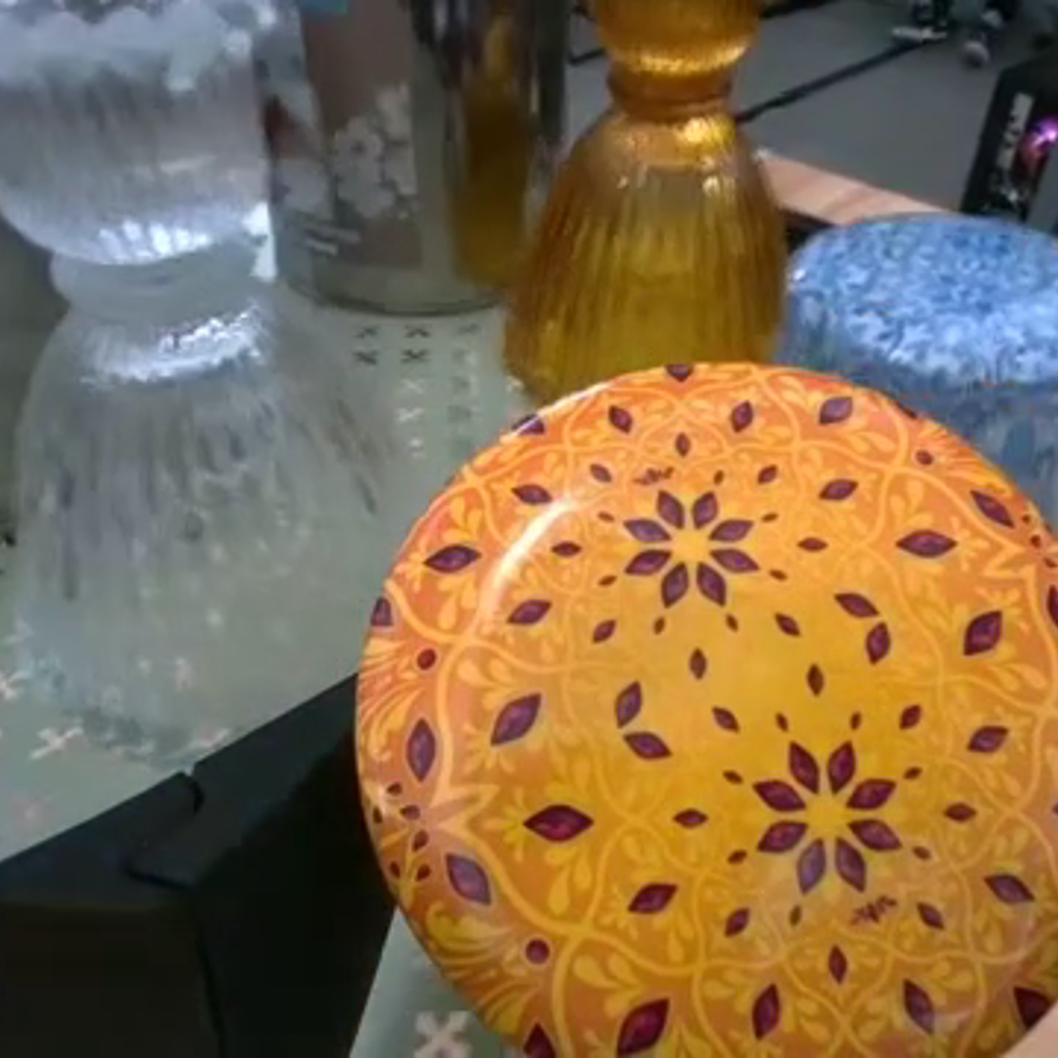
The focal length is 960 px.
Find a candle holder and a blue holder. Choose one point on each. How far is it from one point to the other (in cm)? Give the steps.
Candle holder: pixel (648, 260), depth ≈ 19.0 cm
Blue holder: pixel (968, 318), depth ≈ 15.4 cm
Difference across the image ≈ 5.5 cm
Depth difference = 19.0 − 15.4 = 3.6 cm
Straight-line distance = √(difference across the image² + depth difference²) = √(5.5² + 3.6²) = 6.6 cm
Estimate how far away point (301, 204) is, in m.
0.214
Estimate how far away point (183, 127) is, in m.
0.115
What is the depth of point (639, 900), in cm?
6.6
